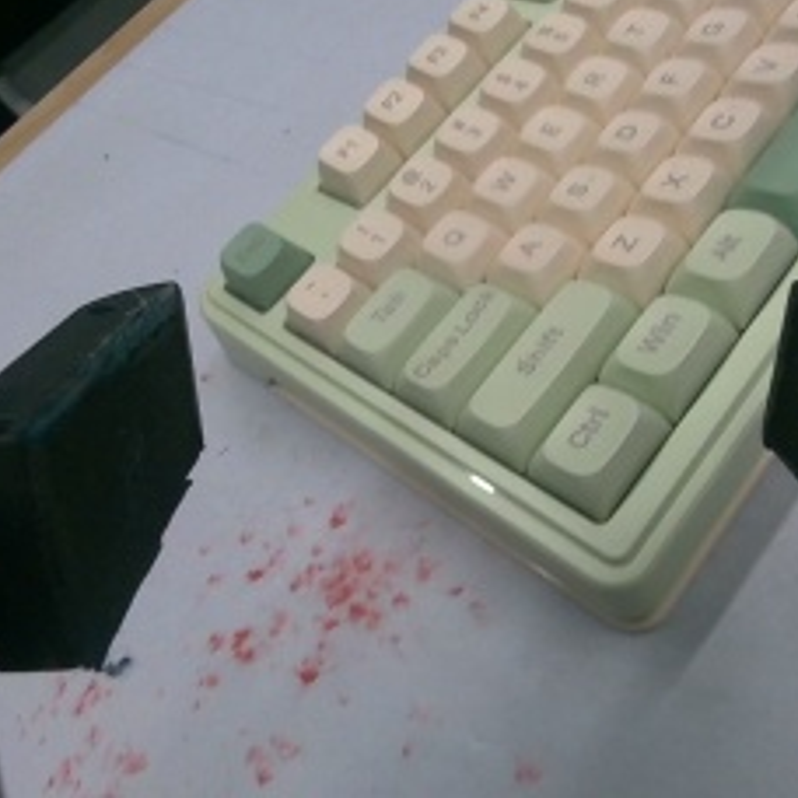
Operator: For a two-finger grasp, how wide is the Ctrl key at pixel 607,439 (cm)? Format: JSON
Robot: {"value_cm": 1.7}
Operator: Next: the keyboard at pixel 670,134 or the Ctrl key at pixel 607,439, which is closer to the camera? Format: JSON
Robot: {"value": "Ctrl key"}
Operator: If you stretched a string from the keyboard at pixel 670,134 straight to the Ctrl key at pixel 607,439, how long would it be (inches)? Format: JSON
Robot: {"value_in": 3.1}
